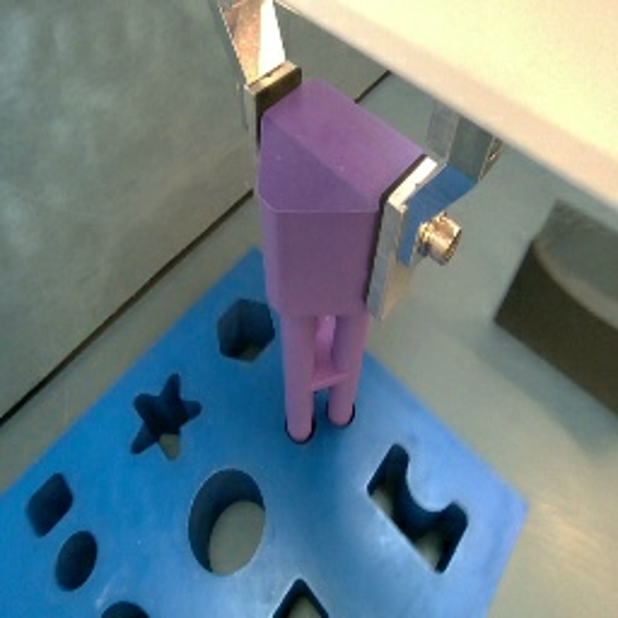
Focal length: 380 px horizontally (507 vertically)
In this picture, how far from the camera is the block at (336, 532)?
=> The block at (336, 532) appears at a camera distance of 19.8 cm.
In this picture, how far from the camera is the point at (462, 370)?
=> The point at (462, 370) appears at a camera distance of 29.6 cm.
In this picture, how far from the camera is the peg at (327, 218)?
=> The peg at (327, 218) appears at a camera distance of 11.5 cm.
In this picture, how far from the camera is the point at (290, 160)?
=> The point at (290, 160) appears at a camera distance of 12.2 cm.
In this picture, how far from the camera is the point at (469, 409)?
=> The point at (469, 409) appears at a camera distance of 28.1 cm.
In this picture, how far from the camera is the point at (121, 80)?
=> The point at (121, 80) appears at a camera distance of 32.9 cm.
